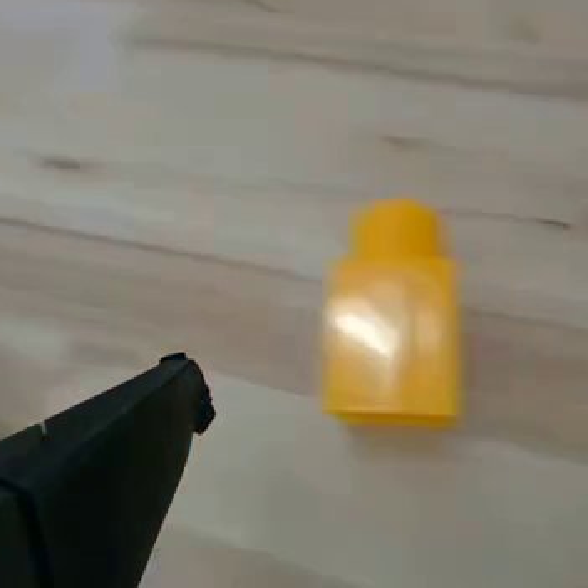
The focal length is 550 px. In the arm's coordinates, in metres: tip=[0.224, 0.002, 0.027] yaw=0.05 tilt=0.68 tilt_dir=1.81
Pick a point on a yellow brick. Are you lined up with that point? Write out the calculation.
Yellow brick: pixel (392, 320)
Spot straight below the gripper: (405, 391)
Error right in the image ≈ -0.002 m
Error up in the image ≈ 0.017 m
Image right, in the arm's axes = (cos(yaw), sin(yaw)) = (cos(0.05), sin(0.05)) = (0.999, 0.050)
Image up, in the arm's axes = (-sin(yaw), cos(yaw)) = (-0.050, 0.999)
Move = error right * image right + error up * image up = -0.002 * (0.999, 0.050) + 0.017 * (-0.050, 0.999) = (-0.003, 0.017) m
New position = tip + move = (0.224, 0.002) + (-0.003, 0.017) = (0.221, 0.019) m
Length of the move = sqrt((-0.003)^2 + 0.017^2) = 0.017 m
Lined up (within 0.02 m)? 0.017 < 0.02, so yes
